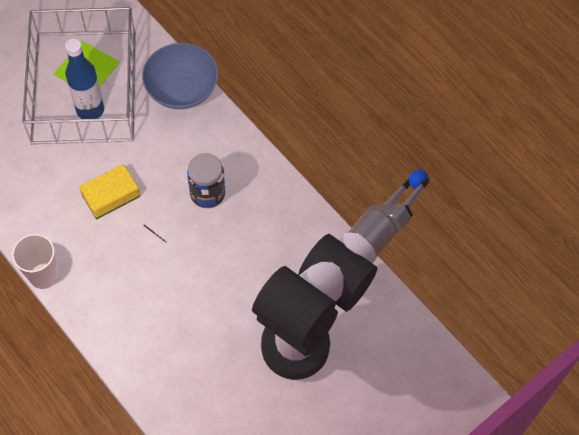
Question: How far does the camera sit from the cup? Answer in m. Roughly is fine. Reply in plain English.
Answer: Estimated at 2.2 m.

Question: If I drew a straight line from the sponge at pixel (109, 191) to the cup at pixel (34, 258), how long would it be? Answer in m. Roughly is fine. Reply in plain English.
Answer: Straight line: 0.2 m.

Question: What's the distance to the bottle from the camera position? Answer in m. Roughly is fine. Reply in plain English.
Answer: Roughly 2.2 m from the viewpoint.

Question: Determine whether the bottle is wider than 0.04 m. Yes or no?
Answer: Yes.

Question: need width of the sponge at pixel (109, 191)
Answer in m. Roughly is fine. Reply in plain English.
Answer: Maybe 0.1 m.

